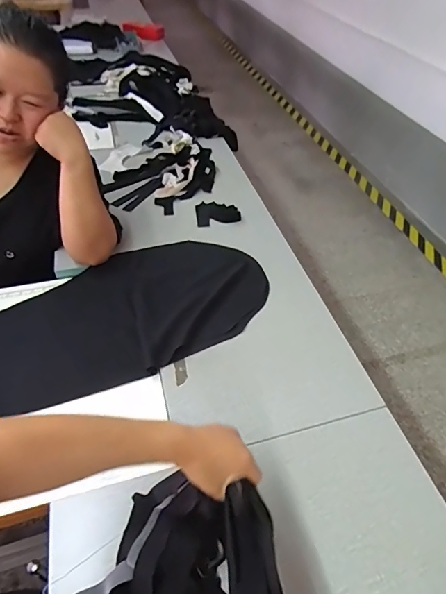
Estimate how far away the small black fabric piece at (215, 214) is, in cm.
121.1
